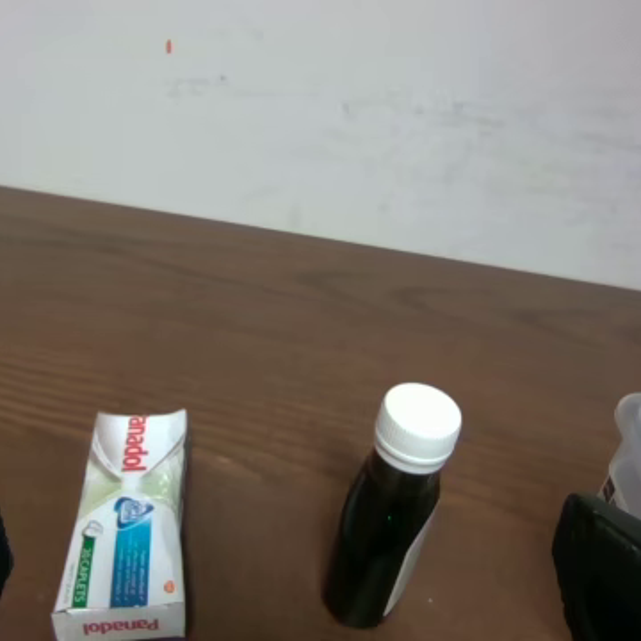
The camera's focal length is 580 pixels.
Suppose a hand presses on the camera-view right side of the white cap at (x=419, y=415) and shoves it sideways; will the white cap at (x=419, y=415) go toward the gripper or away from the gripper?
toward the gripper
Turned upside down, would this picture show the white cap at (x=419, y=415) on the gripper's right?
no
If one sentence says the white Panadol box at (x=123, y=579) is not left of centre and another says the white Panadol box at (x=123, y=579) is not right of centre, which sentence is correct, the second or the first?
the second
